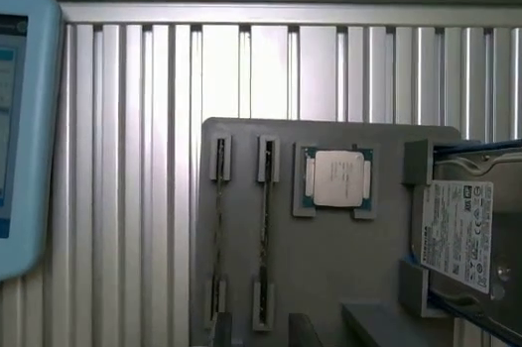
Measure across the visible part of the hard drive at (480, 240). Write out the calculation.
Actual span ~ 10.6 cm
Opposite edges: (480, 145), (480, 326)
Span in the image = 326 - 145 = 181 px
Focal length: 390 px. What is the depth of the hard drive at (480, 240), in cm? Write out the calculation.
Distance from the camera = focal length * actual span / span in the image = 390 * 10.6 / 181 = 22.8 cm
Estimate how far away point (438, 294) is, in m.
0.263
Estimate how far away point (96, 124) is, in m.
0.322
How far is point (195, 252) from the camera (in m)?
0.313
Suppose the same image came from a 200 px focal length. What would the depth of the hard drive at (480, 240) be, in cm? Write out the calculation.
Distance from the camera = focal length * actual span / span in the image = 200 * 10.6 / 181 = 11.7 cm
